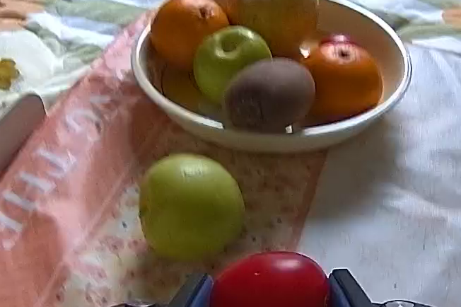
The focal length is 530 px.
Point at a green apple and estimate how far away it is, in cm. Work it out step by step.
Position in the image: (189, 198)
Endpoints: (191, 154), (191, 260)
Size in the image = 260 - 154 = 106 px
Actual size ~ 5.4 cm
Distance from the camera = focal length * actual size / size in the image = 530 * 5.4 / 106 = 27.0 cm
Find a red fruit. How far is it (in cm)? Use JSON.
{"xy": [272, 297], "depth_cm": 13.6}
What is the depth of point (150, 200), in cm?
25.6
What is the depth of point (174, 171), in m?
0.261
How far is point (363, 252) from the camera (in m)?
0.288
